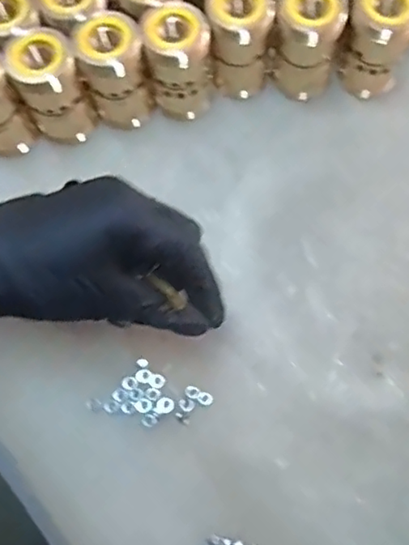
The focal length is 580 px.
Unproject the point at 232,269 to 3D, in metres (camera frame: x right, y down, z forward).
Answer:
(0.018, -0.002, 0.380)

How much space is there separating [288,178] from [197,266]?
128 mm

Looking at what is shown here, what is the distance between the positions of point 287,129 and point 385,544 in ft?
0.91

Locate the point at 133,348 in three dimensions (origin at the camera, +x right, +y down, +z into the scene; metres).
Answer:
(-0.043, 0.047, 0.362)

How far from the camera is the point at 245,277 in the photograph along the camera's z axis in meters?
0.38

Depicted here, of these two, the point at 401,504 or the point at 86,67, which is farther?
the point at 86,67

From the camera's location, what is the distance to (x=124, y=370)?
1.177ft

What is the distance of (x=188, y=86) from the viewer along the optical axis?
38.8 centimetres

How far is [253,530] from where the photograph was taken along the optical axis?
0.33m

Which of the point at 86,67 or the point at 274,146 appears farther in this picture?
the point at 274,146

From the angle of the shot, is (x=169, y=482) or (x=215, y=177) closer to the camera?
(x=169, y=482)

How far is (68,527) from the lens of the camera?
1.107ft

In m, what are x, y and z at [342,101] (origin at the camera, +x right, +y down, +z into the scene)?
(0.102, -0.126, 0.427)

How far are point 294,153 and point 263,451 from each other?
0.20 meters

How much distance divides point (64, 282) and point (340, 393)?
17.8 cm

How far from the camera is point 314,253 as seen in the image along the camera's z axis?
38.2 cm

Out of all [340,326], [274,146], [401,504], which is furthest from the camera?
[274,146]

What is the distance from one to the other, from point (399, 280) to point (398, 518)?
0.14 meters

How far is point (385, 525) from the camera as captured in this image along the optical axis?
32.8cm

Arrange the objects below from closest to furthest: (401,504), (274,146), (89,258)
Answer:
1. (89,258)
2. (401,504)
3. (274,146)

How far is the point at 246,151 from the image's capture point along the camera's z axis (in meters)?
0.42

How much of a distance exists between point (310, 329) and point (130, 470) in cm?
13.7

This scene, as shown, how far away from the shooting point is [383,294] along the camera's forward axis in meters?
0.37
